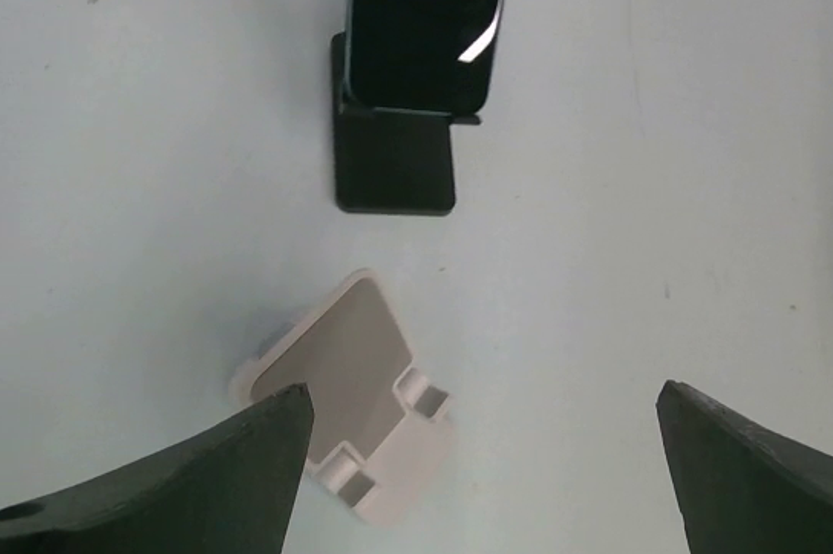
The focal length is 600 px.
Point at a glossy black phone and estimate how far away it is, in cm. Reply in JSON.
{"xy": [426, 0], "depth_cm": 26.9}
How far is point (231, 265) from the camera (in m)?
0.315
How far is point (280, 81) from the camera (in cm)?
34.7
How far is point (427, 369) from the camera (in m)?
0.334
